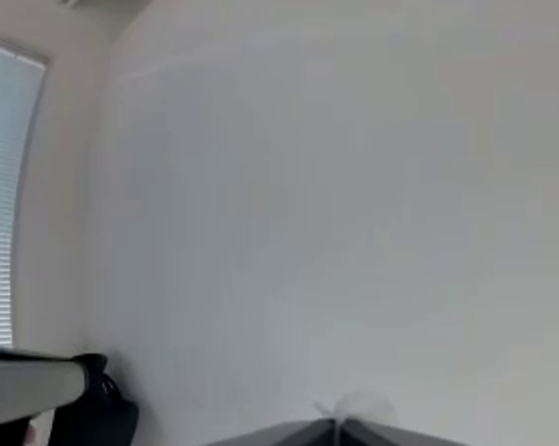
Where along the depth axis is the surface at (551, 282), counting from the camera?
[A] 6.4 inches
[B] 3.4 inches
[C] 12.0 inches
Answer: C
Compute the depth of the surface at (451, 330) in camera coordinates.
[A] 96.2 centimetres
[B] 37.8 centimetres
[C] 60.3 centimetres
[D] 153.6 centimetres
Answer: B
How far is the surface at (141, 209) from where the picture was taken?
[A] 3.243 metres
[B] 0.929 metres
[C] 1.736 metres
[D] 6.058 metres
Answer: B
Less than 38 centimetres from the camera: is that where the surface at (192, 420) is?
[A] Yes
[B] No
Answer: B
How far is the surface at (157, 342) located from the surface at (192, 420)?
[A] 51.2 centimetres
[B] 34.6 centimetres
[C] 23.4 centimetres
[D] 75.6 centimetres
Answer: C
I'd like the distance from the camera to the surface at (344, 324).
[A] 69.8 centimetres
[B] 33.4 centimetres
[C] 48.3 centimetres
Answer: C
